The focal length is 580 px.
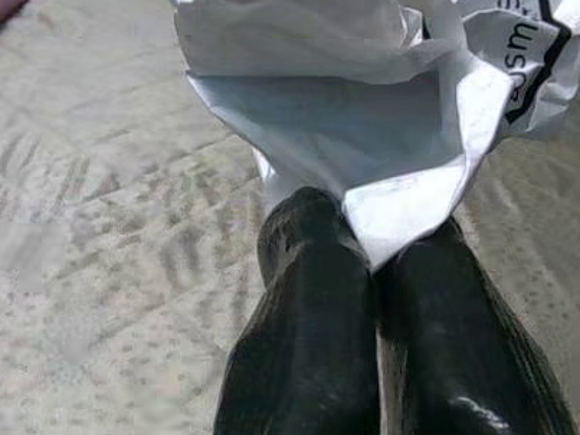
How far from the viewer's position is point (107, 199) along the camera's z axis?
0.688 meters

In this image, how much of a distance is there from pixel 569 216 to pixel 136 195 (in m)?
0.541

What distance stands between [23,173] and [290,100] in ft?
2.270

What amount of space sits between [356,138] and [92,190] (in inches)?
25.60

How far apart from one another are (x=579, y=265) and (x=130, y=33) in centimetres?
81.3

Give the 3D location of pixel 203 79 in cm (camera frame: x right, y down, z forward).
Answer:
(-1.5, -2.5, 10.5)

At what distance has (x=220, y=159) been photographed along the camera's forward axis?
0.767m

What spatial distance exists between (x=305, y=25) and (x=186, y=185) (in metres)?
0.638

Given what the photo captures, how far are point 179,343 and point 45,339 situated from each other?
0.118 metres

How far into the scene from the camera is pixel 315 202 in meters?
0.091

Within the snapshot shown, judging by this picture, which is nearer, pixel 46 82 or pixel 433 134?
pixel 433 134

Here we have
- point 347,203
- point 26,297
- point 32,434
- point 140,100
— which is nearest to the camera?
point 347,203

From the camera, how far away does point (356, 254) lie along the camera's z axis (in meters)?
0.072

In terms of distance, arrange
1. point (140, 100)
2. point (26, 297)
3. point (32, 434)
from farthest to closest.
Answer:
point (140, 100)
point (26, 297)
point (32, 434)

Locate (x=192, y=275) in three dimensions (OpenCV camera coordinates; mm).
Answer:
(-99, 59, 605)

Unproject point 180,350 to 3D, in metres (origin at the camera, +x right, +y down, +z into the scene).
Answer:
(-0.098, 0.119, 0.535)

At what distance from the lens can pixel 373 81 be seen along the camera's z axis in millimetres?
98

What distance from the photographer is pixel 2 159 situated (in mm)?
736

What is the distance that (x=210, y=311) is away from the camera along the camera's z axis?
0.572m

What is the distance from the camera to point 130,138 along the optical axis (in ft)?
2.586

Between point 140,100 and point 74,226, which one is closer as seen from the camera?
point 74,226

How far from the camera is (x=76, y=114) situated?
826mm

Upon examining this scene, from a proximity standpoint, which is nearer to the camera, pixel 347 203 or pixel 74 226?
pixel 347 203
